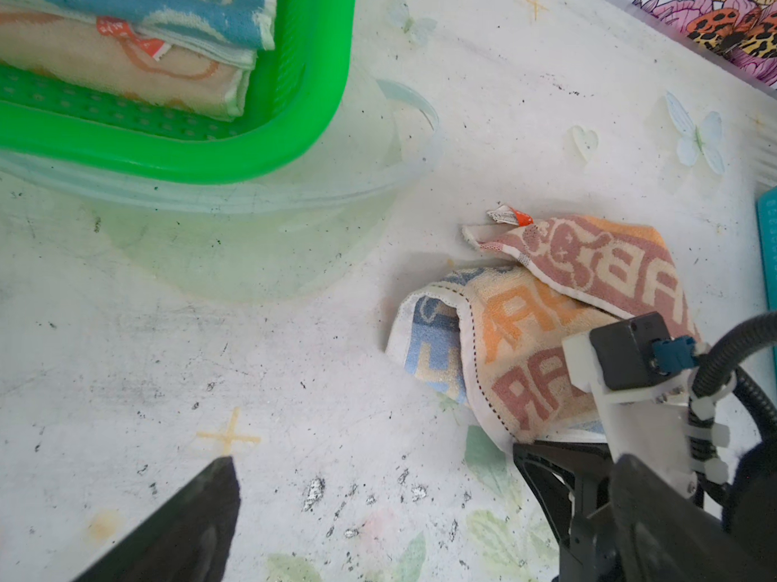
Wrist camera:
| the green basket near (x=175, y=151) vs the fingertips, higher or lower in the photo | higher |
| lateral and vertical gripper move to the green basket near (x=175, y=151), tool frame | left by 9.3 centimetres and up by 5.9 centimetres |
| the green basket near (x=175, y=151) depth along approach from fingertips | 8.5 centimetres |
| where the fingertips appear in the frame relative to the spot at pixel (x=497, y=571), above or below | above |
